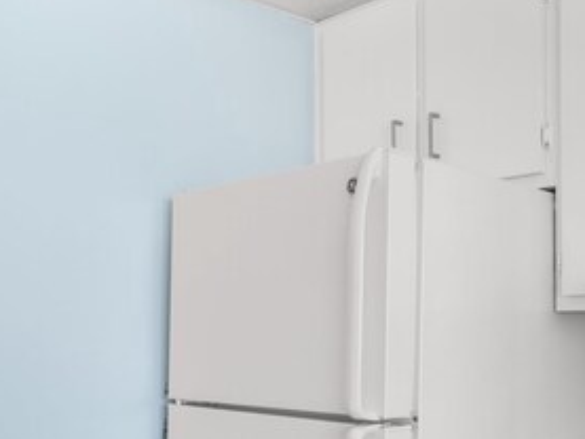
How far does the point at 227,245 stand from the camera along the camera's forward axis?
2.12 meters

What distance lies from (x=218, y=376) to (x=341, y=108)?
951 mm

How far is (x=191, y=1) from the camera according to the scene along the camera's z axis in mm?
2544

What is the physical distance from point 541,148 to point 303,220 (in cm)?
62

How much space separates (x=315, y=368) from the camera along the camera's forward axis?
1.82 meters

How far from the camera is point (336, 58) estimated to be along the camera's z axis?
2.70 metres

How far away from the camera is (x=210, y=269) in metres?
2.17

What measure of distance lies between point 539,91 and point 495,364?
2.26 ft

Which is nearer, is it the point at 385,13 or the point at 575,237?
the point at 575,237

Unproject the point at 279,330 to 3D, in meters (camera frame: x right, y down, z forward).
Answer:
(-0.03, 0.25, 1.93)

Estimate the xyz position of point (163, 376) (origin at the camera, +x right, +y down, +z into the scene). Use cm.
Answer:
(-34, 42, 235)

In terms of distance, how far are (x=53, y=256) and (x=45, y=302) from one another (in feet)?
0.38

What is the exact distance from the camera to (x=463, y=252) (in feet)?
6.00

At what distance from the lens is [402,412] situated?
66.4 inches

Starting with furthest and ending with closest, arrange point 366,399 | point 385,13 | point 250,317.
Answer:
point 385,13 > point 250,317 > point 366,399

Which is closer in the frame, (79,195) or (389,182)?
(389,182)

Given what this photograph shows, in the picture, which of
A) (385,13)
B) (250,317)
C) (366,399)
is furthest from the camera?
(385,13)

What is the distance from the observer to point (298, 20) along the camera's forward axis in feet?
9.06

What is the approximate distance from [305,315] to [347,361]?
0.58ft

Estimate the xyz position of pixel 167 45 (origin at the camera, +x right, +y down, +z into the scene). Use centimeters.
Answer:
(-32, -46, 248)

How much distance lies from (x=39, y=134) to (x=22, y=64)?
0.53ft

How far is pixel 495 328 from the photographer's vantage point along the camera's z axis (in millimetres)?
1869
